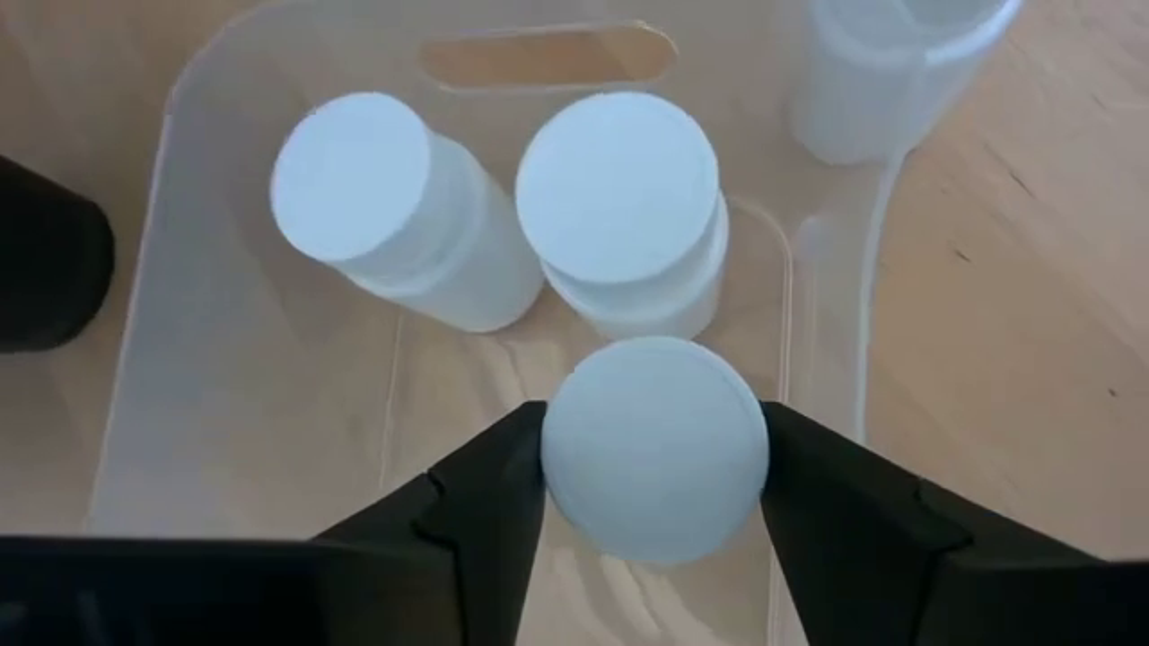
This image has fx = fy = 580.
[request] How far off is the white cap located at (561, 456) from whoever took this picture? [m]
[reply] 0.095 m.
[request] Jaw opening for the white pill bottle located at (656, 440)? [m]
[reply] 0.036 m.
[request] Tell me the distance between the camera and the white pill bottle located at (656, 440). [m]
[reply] 0.093 m.
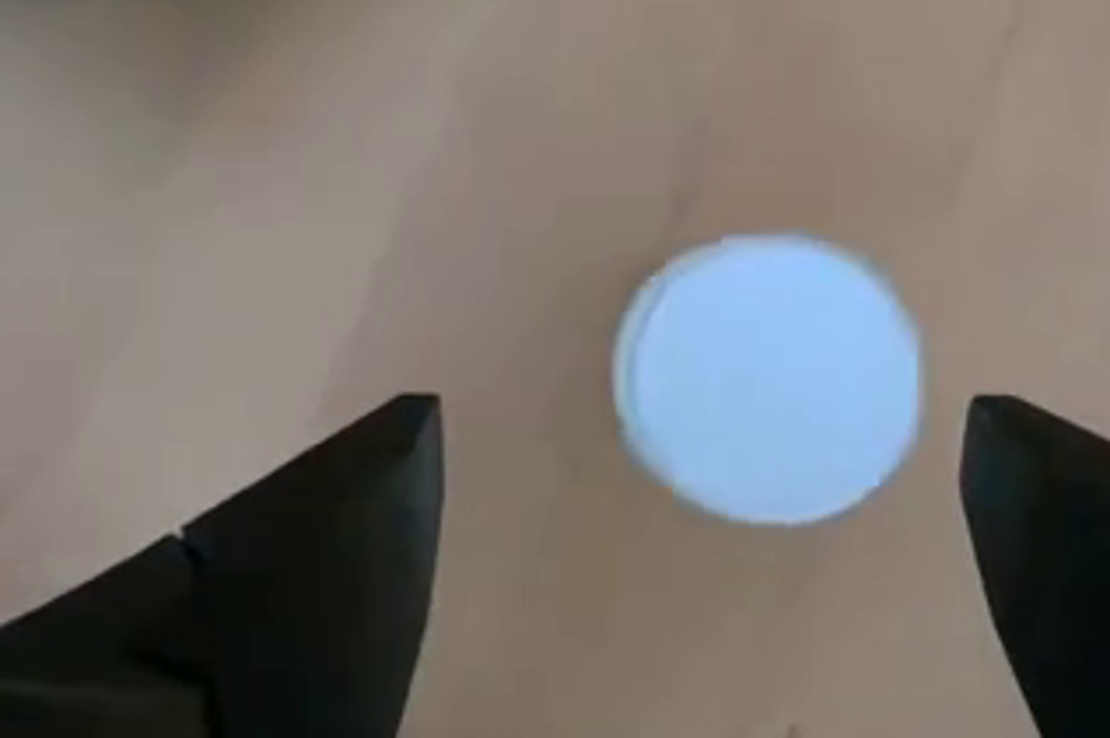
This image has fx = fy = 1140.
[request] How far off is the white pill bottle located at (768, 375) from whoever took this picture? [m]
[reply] 0.136 m.
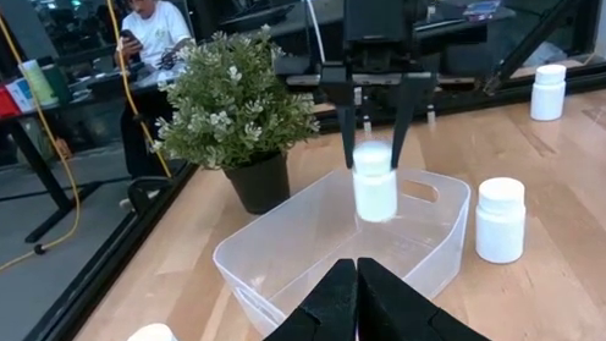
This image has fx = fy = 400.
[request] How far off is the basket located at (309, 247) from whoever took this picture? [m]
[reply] 0.422 m.
